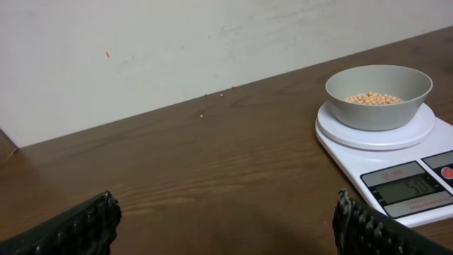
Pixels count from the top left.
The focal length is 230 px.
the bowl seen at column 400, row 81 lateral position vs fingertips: 24 centimetres right
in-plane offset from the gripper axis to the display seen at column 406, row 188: 19 centimetres right, then 9 centimetres down
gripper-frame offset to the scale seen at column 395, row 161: 19 centimetres right, then 8 centimetres down, then 15 centimetres forward
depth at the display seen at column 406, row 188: 24 centimetres
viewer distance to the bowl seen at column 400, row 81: 32 centimetres
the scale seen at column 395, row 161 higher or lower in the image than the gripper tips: higher
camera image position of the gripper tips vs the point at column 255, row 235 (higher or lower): higher
